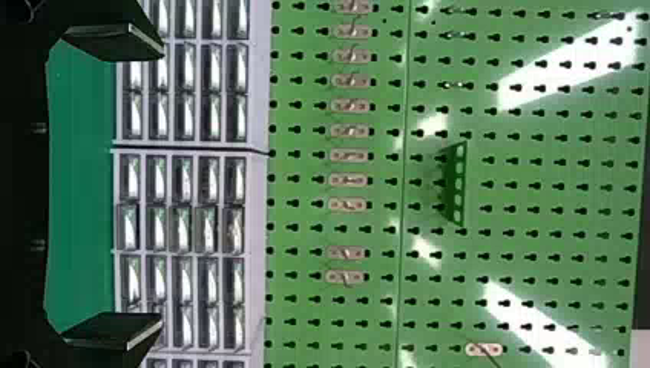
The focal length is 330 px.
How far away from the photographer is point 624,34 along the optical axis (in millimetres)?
663

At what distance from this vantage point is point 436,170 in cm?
67.5

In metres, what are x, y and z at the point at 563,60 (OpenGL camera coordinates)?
(0.481, 0.258, -0.665)

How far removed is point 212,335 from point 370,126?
47.4 cm

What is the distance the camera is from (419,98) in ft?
2.19

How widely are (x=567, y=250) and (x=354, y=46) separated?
0.61 metres

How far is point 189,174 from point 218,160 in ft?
0.16

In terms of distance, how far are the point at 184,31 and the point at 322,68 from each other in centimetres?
26.2

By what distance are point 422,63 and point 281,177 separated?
36.9 centimetres

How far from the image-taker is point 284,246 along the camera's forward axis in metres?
0.68

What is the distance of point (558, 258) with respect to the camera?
68.8 centimetres

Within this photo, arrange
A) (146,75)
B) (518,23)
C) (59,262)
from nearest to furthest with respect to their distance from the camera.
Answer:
(59,262) → (146,75) → (518,23)

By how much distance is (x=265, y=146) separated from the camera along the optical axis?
639 mm

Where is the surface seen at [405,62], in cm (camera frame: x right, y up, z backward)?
(15.9, 25.2, -66.5)

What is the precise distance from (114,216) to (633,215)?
3.225 feet

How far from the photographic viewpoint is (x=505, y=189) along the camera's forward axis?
2.216 feet

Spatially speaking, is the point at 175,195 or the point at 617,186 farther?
the point at 617,186

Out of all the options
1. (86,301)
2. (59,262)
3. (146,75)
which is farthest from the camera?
(146,75)

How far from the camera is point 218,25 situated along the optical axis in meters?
0.51

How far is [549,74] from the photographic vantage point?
66.6cm

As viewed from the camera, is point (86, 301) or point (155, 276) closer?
point (86, 301)

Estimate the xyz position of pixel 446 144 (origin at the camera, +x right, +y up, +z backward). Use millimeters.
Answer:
(245, 86, -673)
